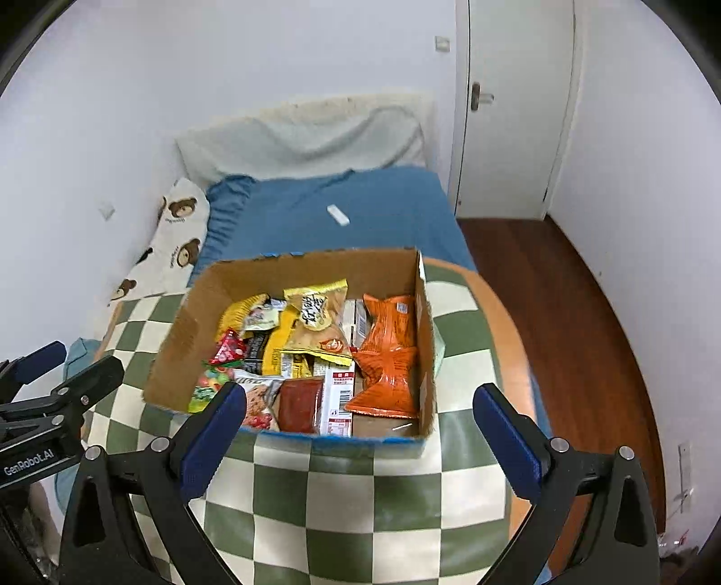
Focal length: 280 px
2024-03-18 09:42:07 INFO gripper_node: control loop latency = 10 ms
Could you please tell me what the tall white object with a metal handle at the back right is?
It is a closed door.

The surface at 265,400 vs the white door at 509,108, which is nearer the lens?
the surface at 265,400

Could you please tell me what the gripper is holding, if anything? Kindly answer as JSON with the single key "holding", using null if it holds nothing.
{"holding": null}

How much distance separates the camera from the checked table at 343,504 in millimetres?
247 mm

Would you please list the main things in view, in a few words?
Cardboard box, snack packets, checked tablecloth, bed, door, gripper arms

the depth at the spot at 318,315 in millimetres?
316 mm

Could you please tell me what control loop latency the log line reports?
The log line reports a control loop latency of 10 ms.

